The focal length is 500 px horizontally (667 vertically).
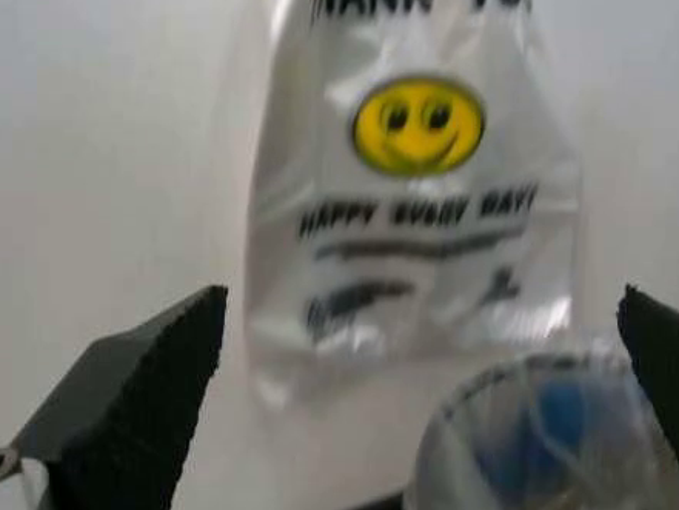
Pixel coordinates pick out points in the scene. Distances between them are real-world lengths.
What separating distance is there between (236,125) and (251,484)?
0.849ft

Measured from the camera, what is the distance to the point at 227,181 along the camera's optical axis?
0.40 m

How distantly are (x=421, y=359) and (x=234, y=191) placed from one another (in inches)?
8.89

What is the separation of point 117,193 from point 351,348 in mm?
218

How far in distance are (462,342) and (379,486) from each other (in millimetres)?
162

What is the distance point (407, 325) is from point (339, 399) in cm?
8.9

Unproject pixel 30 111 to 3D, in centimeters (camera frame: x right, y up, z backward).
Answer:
(-20.4, 7.0, -35.1)

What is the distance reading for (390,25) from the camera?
16.18 inches

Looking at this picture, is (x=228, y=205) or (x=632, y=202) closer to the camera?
(x=228, y=205)

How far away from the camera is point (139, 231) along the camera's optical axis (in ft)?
1.29

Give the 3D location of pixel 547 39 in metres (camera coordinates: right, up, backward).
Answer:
(0.199, 0.154, -0.470)

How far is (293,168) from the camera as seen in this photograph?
0.40 metres

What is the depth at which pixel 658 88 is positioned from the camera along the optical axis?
53.5 cm

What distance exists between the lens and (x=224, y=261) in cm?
41.9

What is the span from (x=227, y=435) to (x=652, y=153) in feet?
1.72

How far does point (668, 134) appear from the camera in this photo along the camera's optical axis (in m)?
0.56

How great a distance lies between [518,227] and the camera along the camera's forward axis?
17.93 inches

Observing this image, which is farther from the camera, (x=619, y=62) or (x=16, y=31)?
(x=619, y=62)

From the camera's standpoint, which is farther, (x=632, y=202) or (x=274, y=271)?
(x=632, y=202)

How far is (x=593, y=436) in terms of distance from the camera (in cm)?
33.9

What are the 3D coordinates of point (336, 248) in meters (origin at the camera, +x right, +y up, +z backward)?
(-0.001, 0.003, -0.447)
